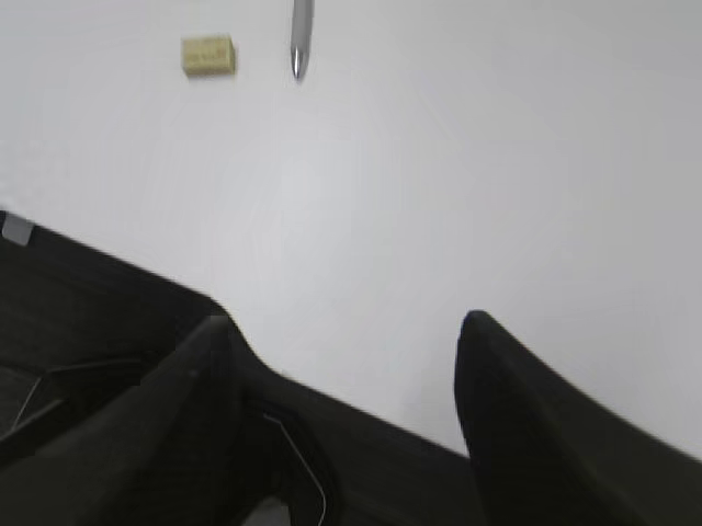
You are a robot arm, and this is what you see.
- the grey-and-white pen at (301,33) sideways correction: Left 25 millimetres
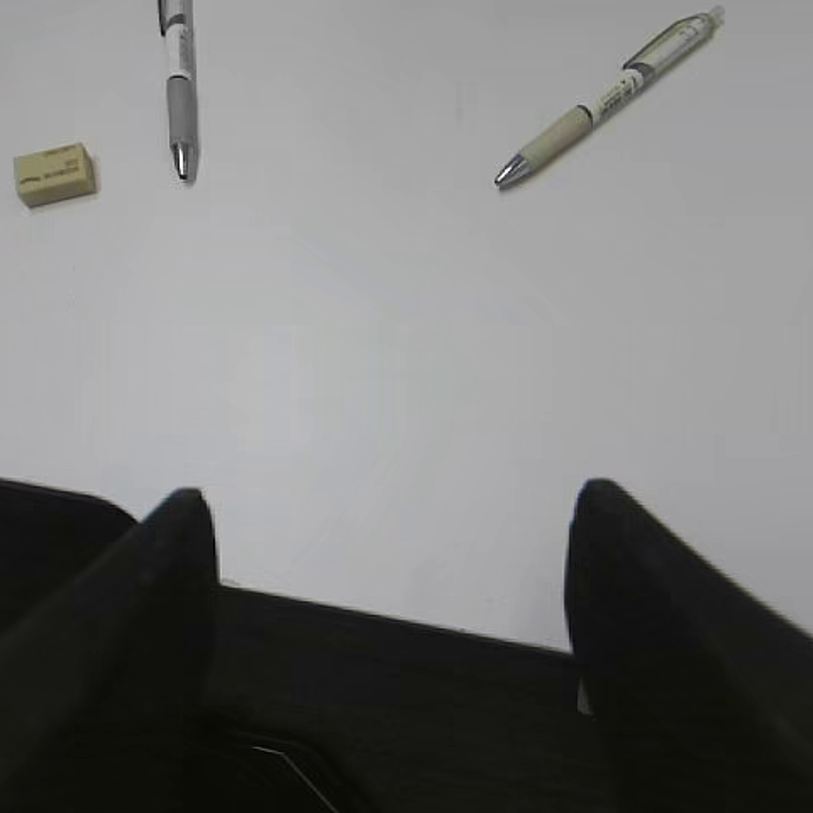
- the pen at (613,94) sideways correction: Right 107 millimetres
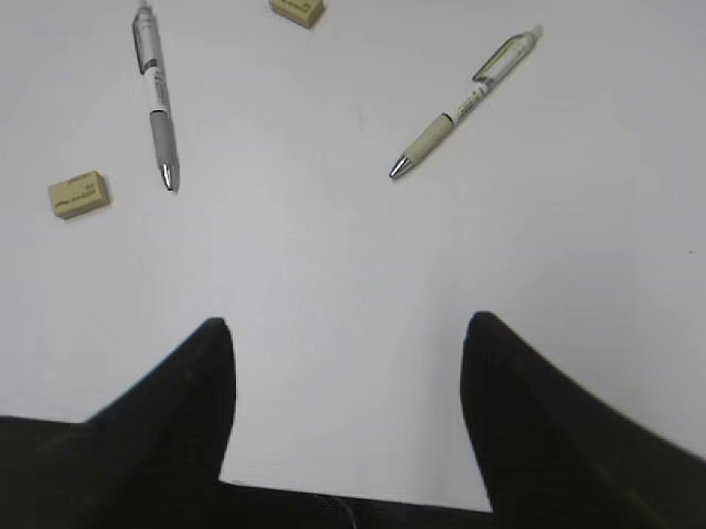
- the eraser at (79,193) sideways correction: Left 168 millimetres
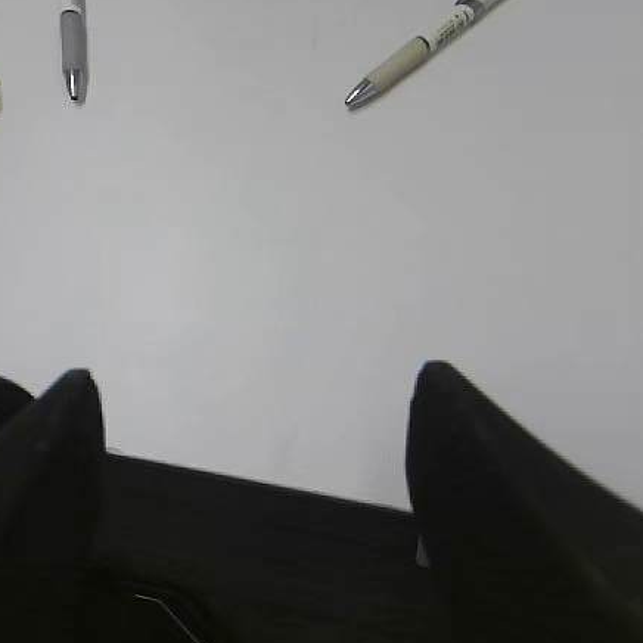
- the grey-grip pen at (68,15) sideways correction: Left 97 millimetres
